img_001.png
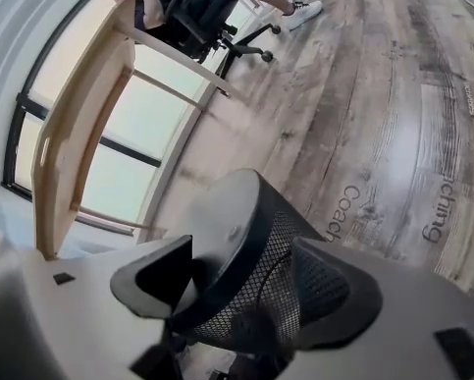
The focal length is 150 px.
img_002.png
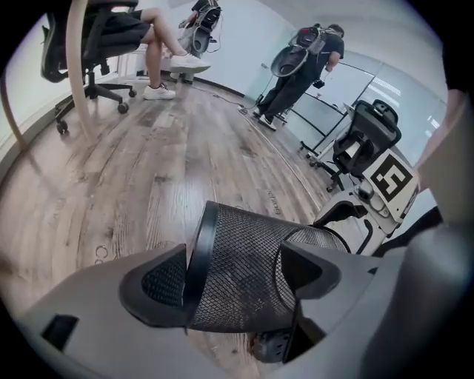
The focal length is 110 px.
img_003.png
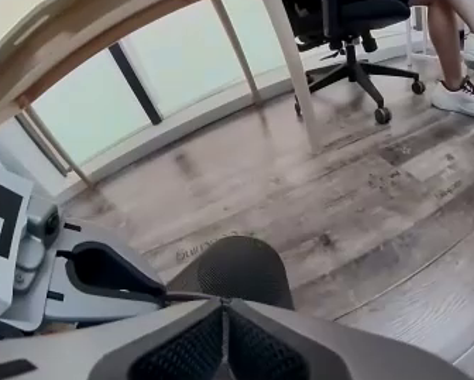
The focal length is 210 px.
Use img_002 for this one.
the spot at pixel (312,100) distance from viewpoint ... 59 inches
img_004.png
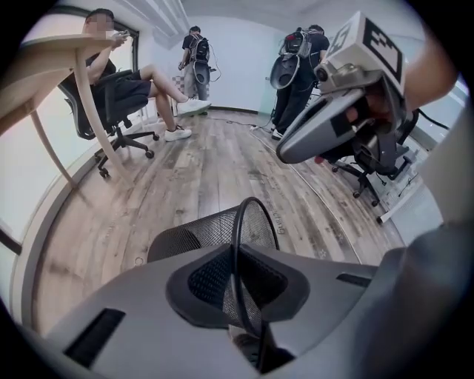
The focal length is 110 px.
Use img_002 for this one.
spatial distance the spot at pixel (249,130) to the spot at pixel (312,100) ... 73 inches
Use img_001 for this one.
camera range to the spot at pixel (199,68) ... 21 inches
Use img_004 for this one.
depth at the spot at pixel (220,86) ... 85 inches
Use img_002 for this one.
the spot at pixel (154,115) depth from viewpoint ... 20 inches
